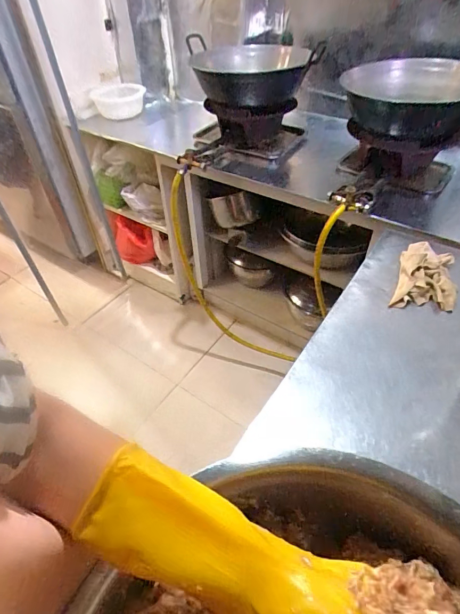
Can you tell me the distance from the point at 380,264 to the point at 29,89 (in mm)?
1467

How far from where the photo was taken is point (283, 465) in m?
0.39

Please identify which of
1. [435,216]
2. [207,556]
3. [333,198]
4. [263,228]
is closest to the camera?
[207,556]

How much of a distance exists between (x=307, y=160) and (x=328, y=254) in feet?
1.04

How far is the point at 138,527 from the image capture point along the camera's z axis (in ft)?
0.86

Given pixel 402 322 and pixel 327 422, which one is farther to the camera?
pixel 402 322

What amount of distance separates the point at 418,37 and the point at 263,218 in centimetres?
80.5

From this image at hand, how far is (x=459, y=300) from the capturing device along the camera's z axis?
0.73 meters

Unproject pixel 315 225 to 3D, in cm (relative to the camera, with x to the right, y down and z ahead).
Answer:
(26.4, -25.1, 114.1)

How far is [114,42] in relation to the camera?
1.50 m

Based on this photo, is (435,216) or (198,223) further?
(198,223)

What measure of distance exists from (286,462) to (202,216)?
1165 millimetres

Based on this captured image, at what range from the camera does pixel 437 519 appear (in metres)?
0.35

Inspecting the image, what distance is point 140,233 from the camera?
1.64 m

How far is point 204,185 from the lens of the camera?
126.3cm

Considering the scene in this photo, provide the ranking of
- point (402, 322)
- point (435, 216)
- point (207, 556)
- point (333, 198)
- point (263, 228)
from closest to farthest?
point (207, 556) < point (402, 322) < point (333, 198) < point (435, 216) < point (263, 228)

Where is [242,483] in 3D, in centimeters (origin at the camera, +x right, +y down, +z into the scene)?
(1.3, 18.3, 38.7)

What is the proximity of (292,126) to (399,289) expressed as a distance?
86.0cm

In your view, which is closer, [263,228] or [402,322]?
[402,322]

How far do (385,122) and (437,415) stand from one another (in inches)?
29.97

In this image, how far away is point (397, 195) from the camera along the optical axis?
990mm

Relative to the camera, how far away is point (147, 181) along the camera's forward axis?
1.41m

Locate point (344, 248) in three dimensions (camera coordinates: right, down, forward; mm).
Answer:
(373, -192, 1215)
